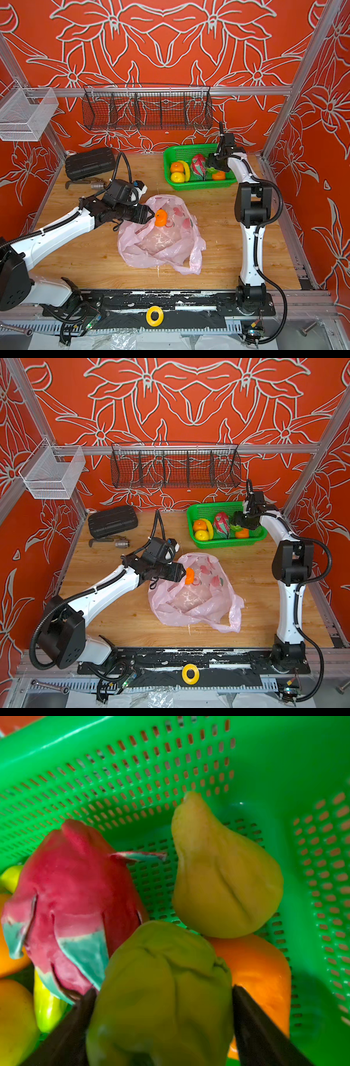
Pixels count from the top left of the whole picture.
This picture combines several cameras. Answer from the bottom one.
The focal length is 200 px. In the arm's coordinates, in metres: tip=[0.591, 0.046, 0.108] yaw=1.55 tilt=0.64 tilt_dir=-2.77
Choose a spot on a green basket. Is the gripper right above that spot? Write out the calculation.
Green basket: at (346, 867)
Going straight down, the gripper lands at: (167, 999)
Offset right in the image ≈ 0.097 m
Offset up in the image ≈ 0.064 m
Image right, in the arm's axes = (cos(yaw), sin(yaw)) = (cos(1.55), sin(1.55)) = (0.021, 1.000)
Image up, in the arm's axes = (-sin(yaw), cos(yaw)) = (-1.000, 0.021)
Move = offset right × image right + offset up × image up = 0.097 × (0.021, 1.000) + 0.064 × (-1.000, 0.021) = (-0.062, 0.098) m
New position = tip + move = (0.591, 0.046) + (-0.062, 0.098) = (0.529, 0.144) m
Distance to move = √((-0.062)² + 0.098²) = 0.116 m
Lined up (within 0.02 m)? 0.116 ≥ 0.02, so no
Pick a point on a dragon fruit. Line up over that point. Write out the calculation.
Dragon fruit: at (73, 897)
Going straight down, the gripper lands at: (167, 999)
Offset right in the image ≈ -0.055 m
Offset up in the image ≈ 0.046 m
Image right, in the arm's axes = (cos(yaw), sin(yaw)) = (cos(1.55), sin(1.55)) = (0.021, 1.000)
Image up, in the arm's axes = (-sin(yaw), cos(yaw)) = (-1.000, 0.021)
Move = offset right × image right + offset up × image up = -0.055 × (0.021, 1.000) + 0.046 × (-1.000, 0.021) = (-0.047, -0.054) m
New position = tip + move = (0.591, 0.046) + (-0.047, -0.054) = (0.544, -0.008) m
Distance to move = √((-0.047)² + (-0.054)²) = 0.072 m
Already lined up (within 0.02 m)? 0.072 ≥ 0.02, so no
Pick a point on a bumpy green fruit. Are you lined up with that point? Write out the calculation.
Bumpy green fruit: at (158, 973)
Going straight down, the gripper lands at: (167, 999)
Offset right in the image ≈ 0.004 m
Offset up in the image ≈ 0.018 m
Image right, in the arm's axes = (cos(yaw), sin(yaw)) = (cos(1.55), sin(1.55)) = (0.021, 1.000)
Image up, in the arm's axes = (-sin(yaw), cos(yaw)) = (-1.000, 0.021)
Move = offset right × image right + offset up × image up = 0.004 × (0.021, 1.000) + 0.018 × (-1.000, 0.021) = (-0.018, 0.004) m
New position = tip + move = (0.591, 0.046) + (-0.018, 0.004) = (0.573, 0.050) m
Distance to move = √((-0.018)² + 0.004²) = 0.018 m
Lined up (within 0.02 m)? 0.018 < 0.02, so yes
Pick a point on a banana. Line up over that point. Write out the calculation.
Banana: at (47, 1010)
Going straight down, the gripper lands at: (167, 999)
Offset right in the image ≈ -0.124 m
Offset up in the image ≈ -0.042 m
Image right, in the arm's axes = (cos(yaw), sin(yaw)) = (cos(1.55), sin(1.55)) = (0.021, 1.000)
Image up, in the arm's axes = (-sin(yaw), cos(yaw)) = (-1.000, 0.021)
Move = offset right × image right + offset up × image up = -0.124 × (0.021, 1.000) + (-0.042) × (-1.000, 0.021) = (0.039, -0.125) m
New position = tip + move = (0.591, 0.046) + (0.039, -0.125) = (0.630, -0.079) m
Distance to move = √(0.039² + (-0.125)²) = 0.131 m
Already lined up (within 0.02 m)? 0.131 ≥ 0.02, so no
